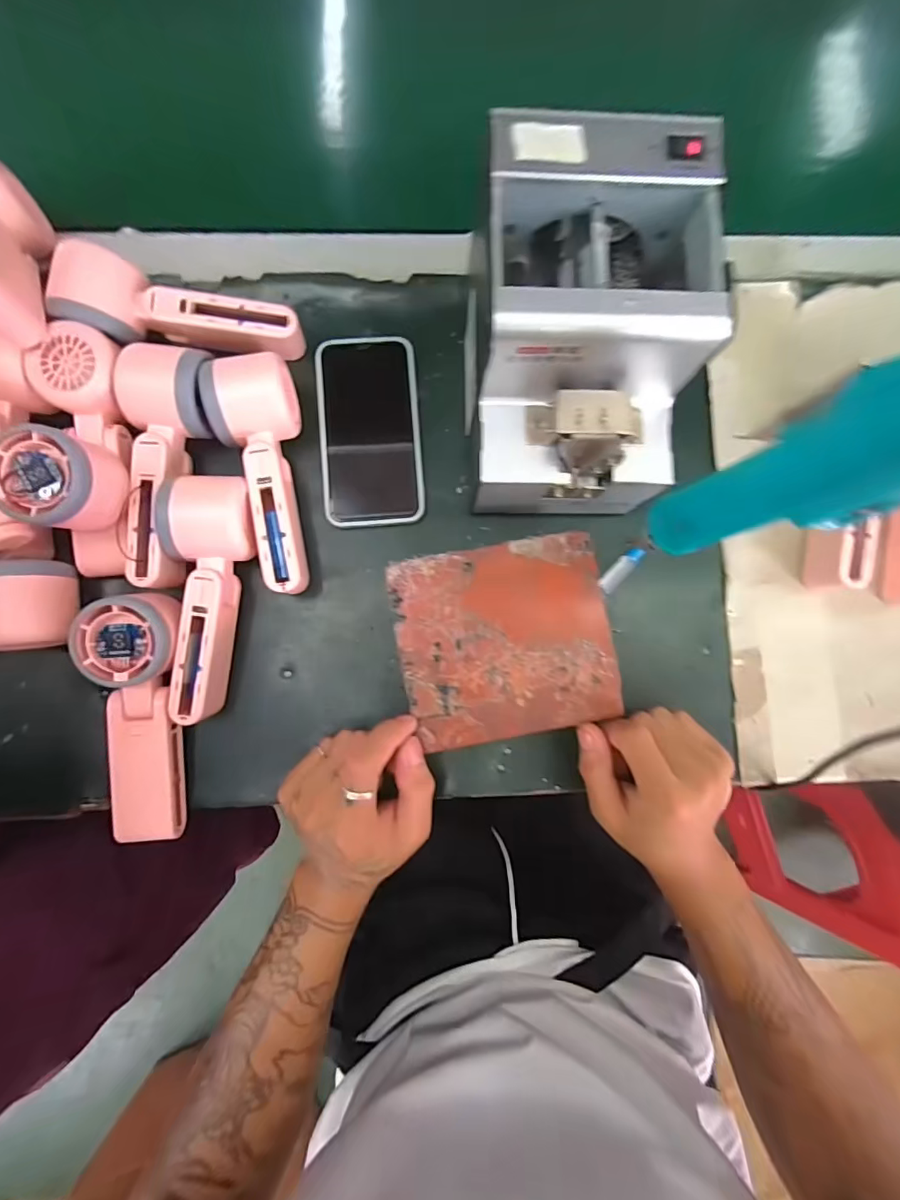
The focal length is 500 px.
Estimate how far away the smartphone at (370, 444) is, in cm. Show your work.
Edges: (363, 339), (377, 526)
Physical size parallel to the image plane: about 14.4 cm
Apparent size = sqrt((377 - 363)^2 + (526 - 339)^2) = 188 px
Distance = focal length * physical size / apparent size = 500 * 14.4 / 188 = 38.3 cm
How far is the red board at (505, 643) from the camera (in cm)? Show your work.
Edges: (399, 662), (609, 622)
Physical size parallel to the image plane: about 14.6 cm
Apparent size = sqrt((609 - 399)^2 + (662 - 622)^2) = 214 px
Distance = focal length * physical size / apparent size = 500 * 14.6 / 214 = 34.1 cm
